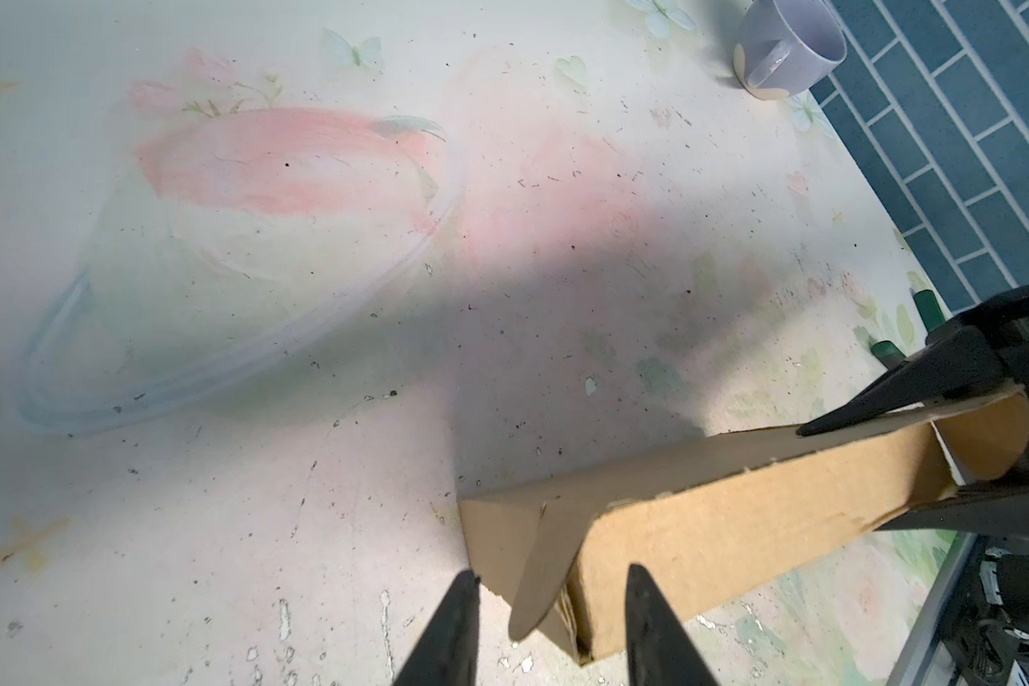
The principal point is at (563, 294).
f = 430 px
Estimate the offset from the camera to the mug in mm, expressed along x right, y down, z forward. [257, -292, 459]
